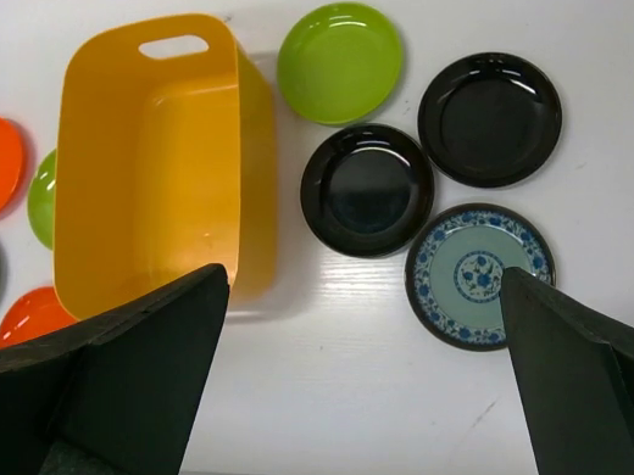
1. Direction check: does moving the lime green plate at [340, 56] to the orange plate at [1, 154] mean going left or right in the image?
A: right
B: left
B
2. To be placed on the lime green plate at [340, 56], does the orange plate at [1, 154] have to go down or up in the frame?
A: down
B: up
B
3. Is the lime green plate at [340, 56] narrow enough relative to a 340 mm gripper opening?
A: Yes
B: No
A
